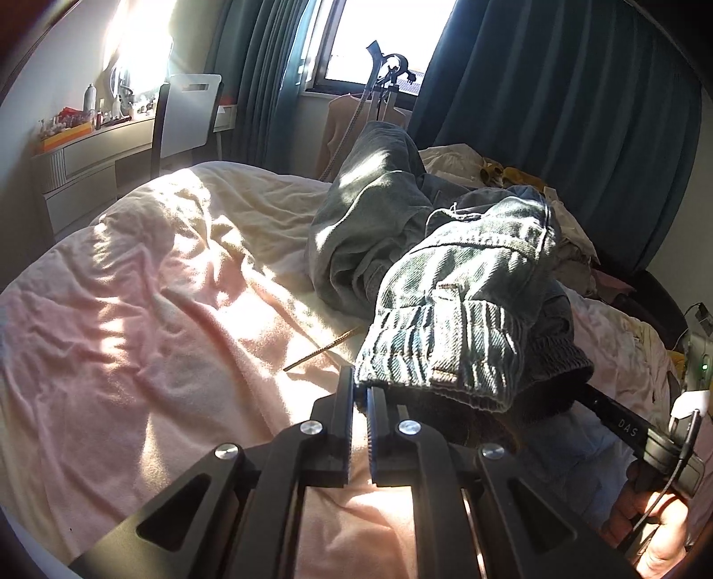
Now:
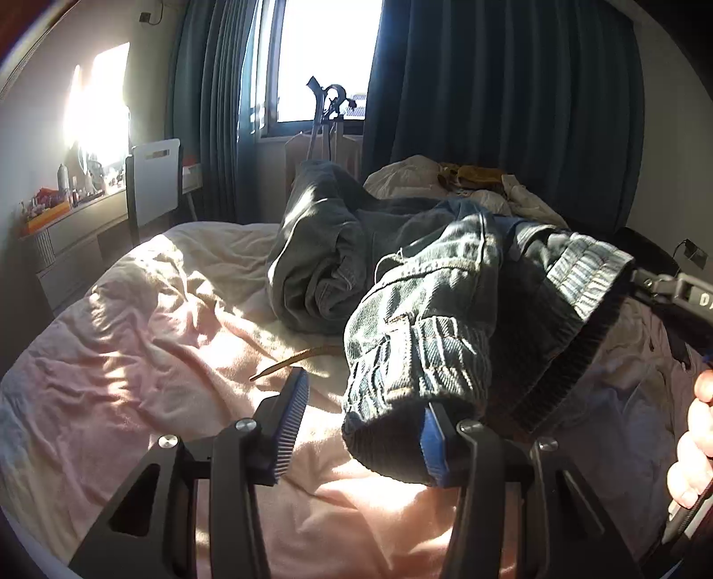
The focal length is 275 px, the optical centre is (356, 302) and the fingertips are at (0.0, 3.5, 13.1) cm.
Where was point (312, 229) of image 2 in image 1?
[382, 202]
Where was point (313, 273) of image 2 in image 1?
[369, 250]
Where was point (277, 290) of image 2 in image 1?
[324, 259]
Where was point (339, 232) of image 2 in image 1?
[413, 214]
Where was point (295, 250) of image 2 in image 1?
[356, 220]
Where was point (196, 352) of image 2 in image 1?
[214, 315]
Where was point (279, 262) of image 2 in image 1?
[335, 229]
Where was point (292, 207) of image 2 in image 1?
[352, 168]
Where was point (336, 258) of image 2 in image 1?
[401, 241]
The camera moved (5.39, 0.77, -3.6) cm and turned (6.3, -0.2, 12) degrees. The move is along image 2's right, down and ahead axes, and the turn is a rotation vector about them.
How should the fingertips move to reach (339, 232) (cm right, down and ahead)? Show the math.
Same point in image 1: (413, 214)
Lens distortion: small
With the camera's turn undone = (413, 214) rotated by (-6.3, 0.2, -12) degrees = (396, 236)
Parallax in x = 396 - 339 = 57 px
Pixels from centre = 396 - 356 = 40 px
Depth = (focal length * move right - pixels from centre * move ahead) / parallax = (275 * 5.39 - 40 * (-3.6)) / 57 = (1482.25 - (-144)) / 57 = 1626.25 / 57 = 28.5 cm
Right of the camera ~ -1.8 cm
Down from the camera ~ -7.5 cm
Offset = (right, down, depth) - fingertips = (-1.8, -7.5, 28.5) - (0.0, 3.5, 13.1) = (-1.8, -11.0, 15.4) cm
If I closed now, would that point be between the fingertips? no
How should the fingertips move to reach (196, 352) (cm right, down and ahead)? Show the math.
Same point in image 1: (214, 315)
Lens distortion: too large to triangulate
Estimated depth ~ 25.3 cm
Right of the camera ~ -17.1 cm
Down from the camera ~ 5.3 cm
Offset = (right, down, depth) - fingertips = (-17.1, 5.3, 25.3) - (0.0, 3.5, 13.1) = (-17.1, 1.8, 12.2) cm
If I closed now, would that point be between the fingertips? no
